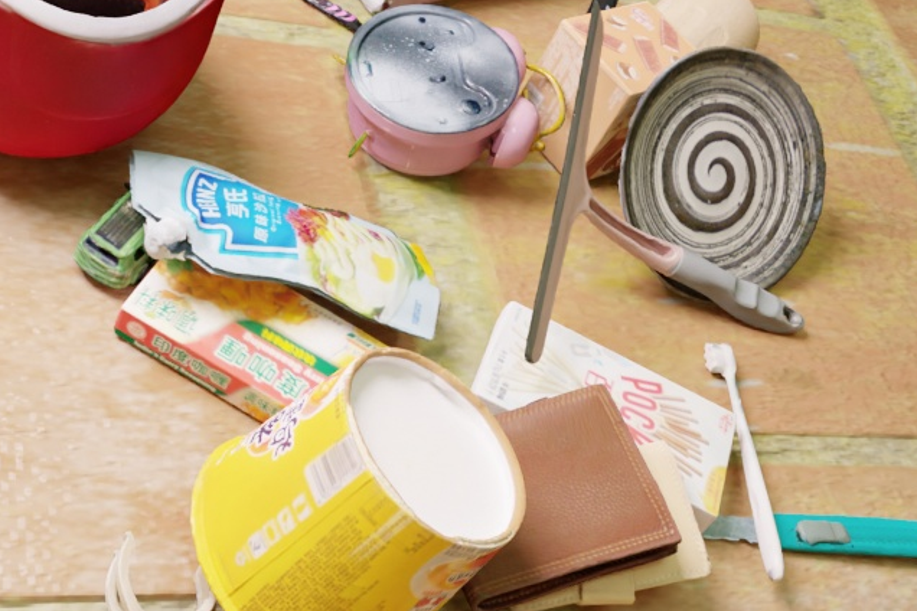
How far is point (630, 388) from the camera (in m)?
0.783
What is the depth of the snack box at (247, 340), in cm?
75.3
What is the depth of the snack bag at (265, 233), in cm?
77.3
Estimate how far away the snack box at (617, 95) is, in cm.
95.2
